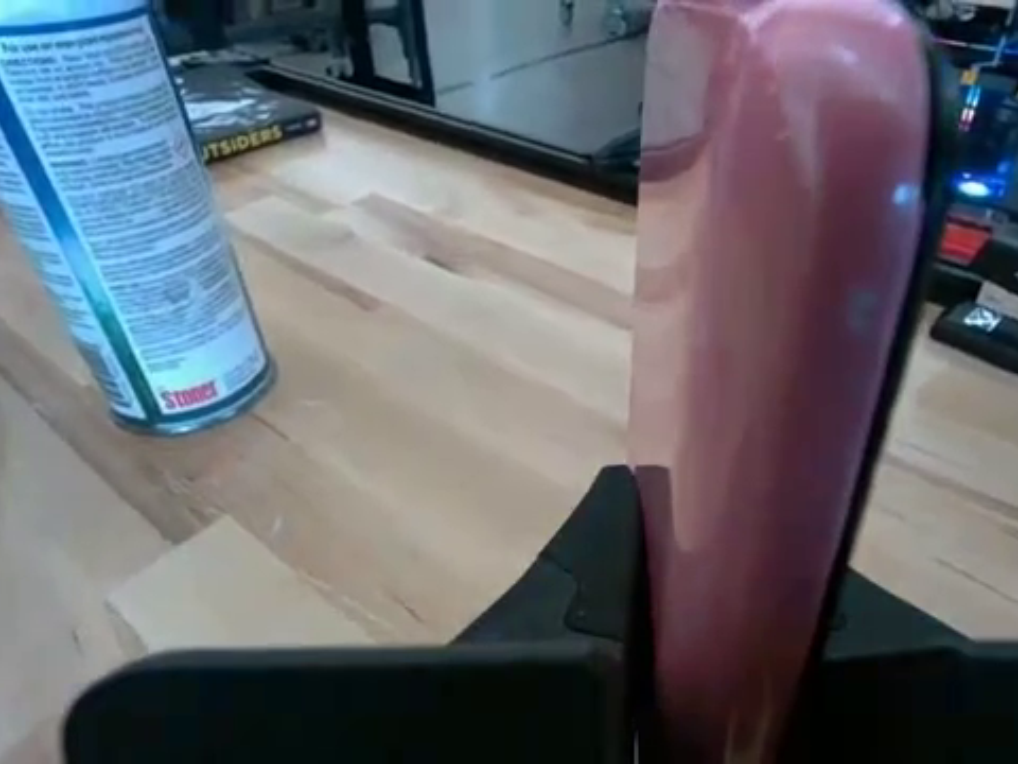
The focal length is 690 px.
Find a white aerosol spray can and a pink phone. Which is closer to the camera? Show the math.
White aerosol spray can: pixel (47, 71), depth ≈ 20.7 cm
Pink phone: pixel (798, 126), depth ≈ 4.5 cm
Comparison: 4.5 < 20.7
Answer: pink phone
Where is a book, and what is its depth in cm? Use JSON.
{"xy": [247, 117], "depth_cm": 56.1}
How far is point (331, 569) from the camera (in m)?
0.24
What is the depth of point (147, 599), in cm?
22.6
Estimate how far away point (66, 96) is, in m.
0.21
